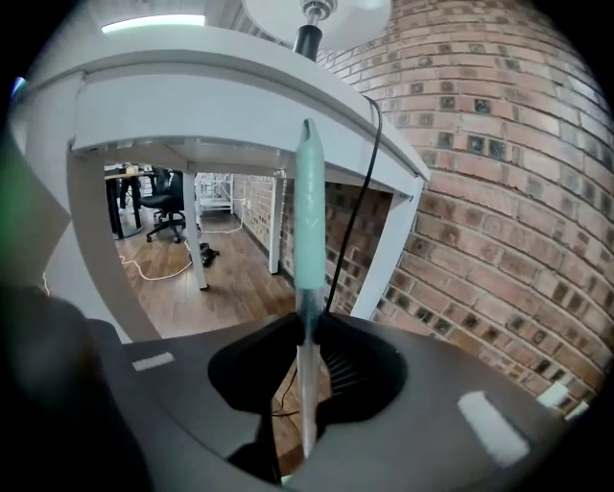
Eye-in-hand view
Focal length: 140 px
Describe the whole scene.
A wide-angle view from a gripper shows a slim pale green object held upright in the middle, in front of a white table. A brick wall runs along the right side, and a black cable hangs down from the tabletop. Under the table, a wooden floor leads back to a dark office chair and some loose cables.
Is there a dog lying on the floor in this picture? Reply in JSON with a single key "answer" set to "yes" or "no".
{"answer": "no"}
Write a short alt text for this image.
Gripper holding a pale green object near a white table
Estimate depth: the white table leg at (391, 255). Use cm. Roughly is fine. Format: JSON
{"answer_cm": 33}
Depth-wise, the spot at pixel (266, 203) or the spot at pixel (324, 135): which comes first? Format: JSON
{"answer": "spot at pixel (324, 135)"}
what depth is the spot at pixel (356, 321) at
Use cm. Roughly is fine. Format: JSON
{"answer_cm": 9}
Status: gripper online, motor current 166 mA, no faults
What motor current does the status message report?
166 mA
How far away from the viewer does the teal grip at (308, 222) sit in cm? Roughly is fine. Format: JSON
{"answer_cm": 9}
